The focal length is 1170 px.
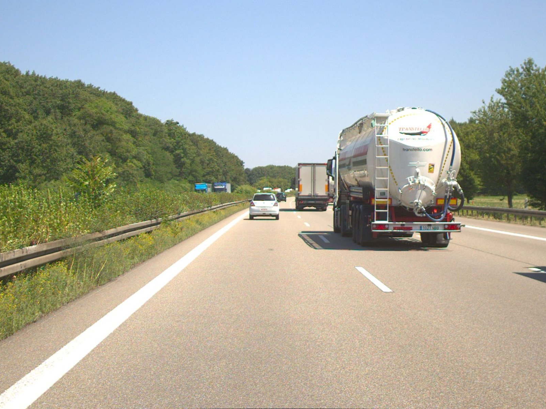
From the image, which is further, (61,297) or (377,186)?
(377,186)

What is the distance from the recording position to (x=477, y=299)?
1670cm

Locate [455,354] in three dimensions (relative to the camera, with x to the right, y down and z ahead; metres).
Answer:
(1.70, 1.39, 10.86)

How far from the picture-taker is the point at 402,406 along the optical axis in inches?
325

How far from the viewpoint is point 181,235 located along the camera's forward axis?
113ft

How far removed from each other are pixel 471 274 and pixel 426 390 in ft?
43.1

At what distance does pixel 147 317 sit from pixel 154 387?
193 inches

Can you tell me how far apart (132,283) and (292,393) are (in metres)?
10.6

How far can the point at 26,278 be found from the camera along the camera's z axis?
15487 mm

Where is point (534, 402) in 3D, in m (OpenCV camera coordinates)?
(1.89, 1.42, 8.44)

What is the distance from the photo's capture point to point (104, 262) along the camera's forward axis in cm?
2100

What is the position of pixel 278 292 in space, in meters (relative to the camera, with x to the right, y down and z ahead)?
(0.09, 1.32, 17.64)

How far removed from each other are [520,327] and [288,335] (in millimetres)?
2770

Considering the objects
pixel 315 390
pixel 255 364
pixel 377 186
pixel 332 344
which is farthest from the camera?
pixel 377 186

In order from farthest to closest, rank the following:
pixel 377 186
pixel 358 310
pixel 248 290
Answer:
1. pixel 377 186
2. pixel 248 290
3. pixel 358 310

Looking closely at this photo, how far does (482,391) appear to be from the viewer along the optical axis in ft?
29.2

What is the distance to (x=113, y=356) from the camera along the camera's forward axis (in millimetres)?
10732

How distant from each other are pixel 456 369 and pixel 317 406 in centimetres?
225

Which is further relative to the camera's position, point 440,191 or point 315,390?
point 440,191

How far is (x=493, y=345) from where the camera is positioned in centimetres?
1157

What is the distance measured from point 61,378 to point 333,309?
5976mm

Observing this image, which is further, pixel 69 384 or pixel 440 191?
pixel 440 191

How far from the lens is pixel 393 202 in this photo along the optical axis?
1178 inches
